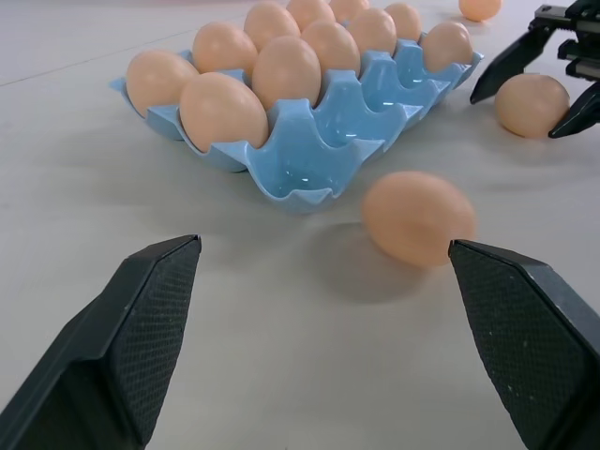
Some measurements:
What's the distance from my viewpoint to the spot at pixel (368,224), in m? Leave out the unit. 0.158
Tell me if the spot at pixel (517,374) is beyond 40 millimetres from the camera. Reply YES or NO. YES
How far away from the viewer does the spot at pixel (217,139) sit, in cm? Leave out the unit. 16.8
